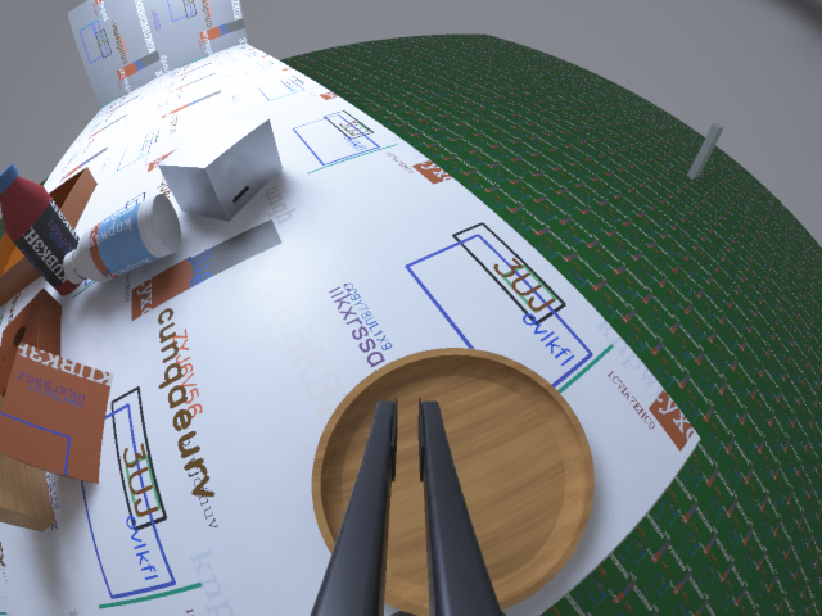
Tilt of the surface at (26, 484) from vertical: 0 deg
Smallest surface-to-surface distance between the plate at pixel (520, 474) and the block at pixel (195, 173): 18.9 cm
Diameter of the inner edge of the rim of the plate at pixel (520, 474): 12.3 cm
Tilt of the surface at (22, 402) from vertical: 47 deg
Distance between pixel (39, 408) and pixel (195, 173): 20.8 cm
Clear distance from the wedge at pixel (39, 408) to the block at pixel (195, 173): 15.4 cm
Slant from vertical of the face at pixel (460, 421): 90 deg
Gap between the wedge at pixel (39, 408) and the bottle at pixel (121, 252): 7.9 cm
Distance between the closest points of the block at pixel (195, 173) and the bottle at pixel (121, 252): 1.7 cm
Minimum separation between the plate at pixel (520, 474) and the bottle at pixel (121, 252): 18.5 cm
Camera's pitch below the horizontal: 55 deg
